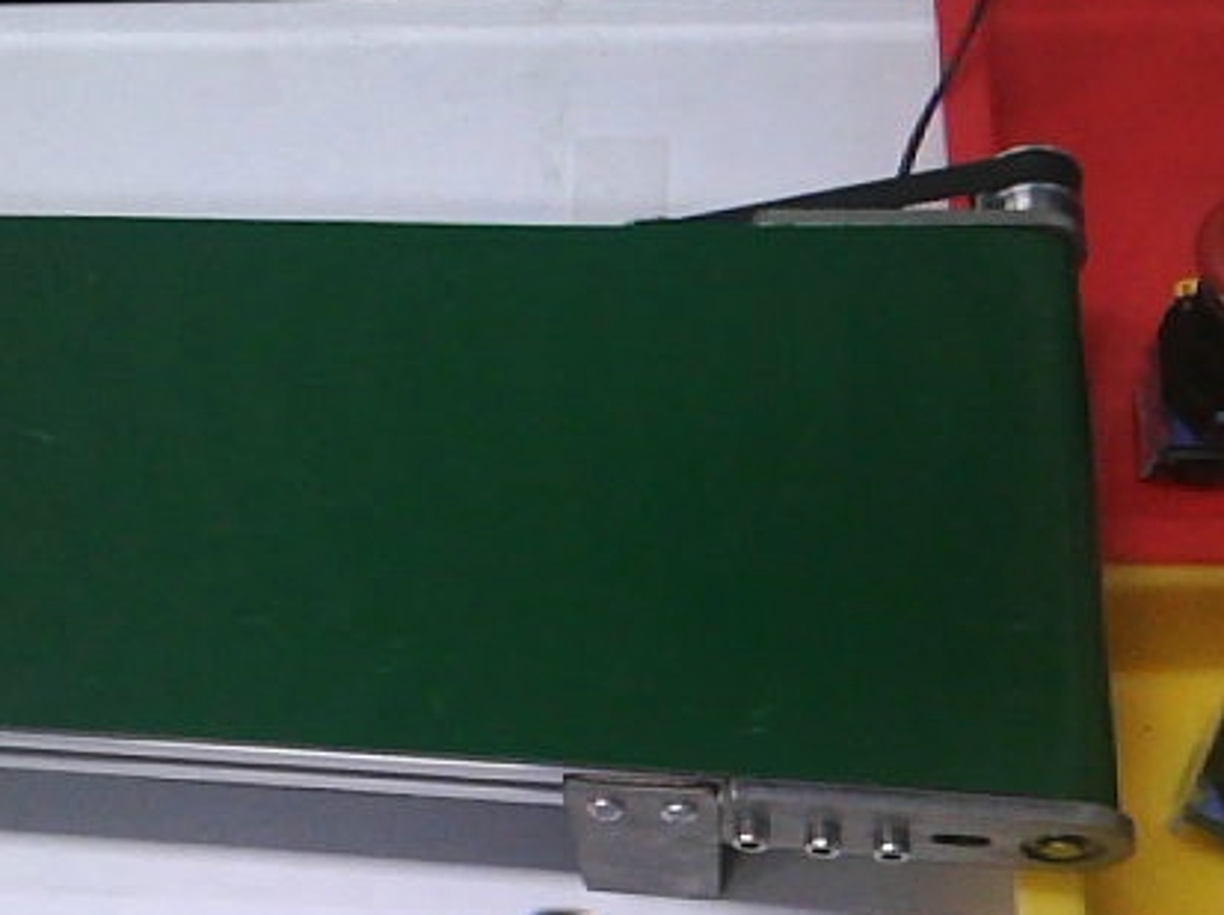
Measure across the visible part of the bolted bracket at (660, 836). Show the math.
Physical size ≈ 3.4 cm
Opposite edges: (573, 836), (721, 836)
Size in pixels = 721 - 573 = 148 px
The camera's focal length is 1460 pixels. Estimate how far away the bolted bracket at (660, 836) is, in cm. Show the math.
Depth = focal length * physical size / size in pixels = 1460 * 3.4 / 148 = 33.5 cm
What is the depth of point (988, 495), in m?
0.327
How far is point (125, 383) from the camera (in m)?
0.370
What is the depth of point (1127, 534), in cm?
36.5
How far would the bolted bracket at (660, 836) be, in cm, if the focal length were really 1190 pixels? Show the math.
Depth = focal length * physical size / size in pixels = 1190 * 3.4 / 148 = 27.3 cm
